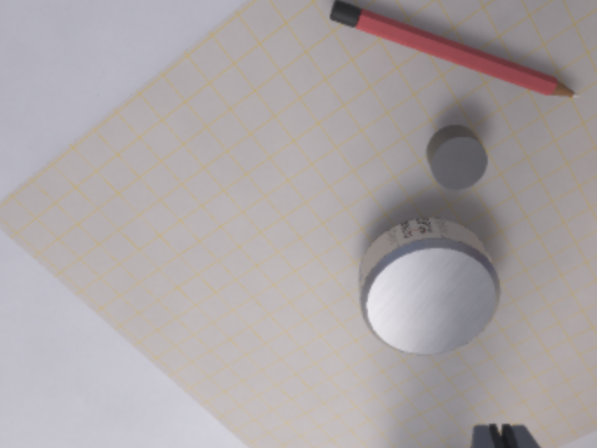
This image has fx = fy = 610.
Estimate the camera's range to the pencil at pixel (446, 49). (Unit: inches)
12.5 in
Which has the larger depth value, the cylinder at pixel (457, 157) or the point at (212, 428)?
the point at (212, 428)
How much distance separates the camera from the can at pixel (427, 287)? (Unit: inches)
13.9 in
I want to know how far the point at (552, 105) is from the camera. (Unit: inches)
13.2 in
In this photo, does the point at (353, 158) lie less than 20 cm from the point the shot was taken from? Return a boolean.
false
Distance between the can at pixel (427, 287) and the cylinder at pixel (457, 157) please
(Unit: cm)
7.7 cm
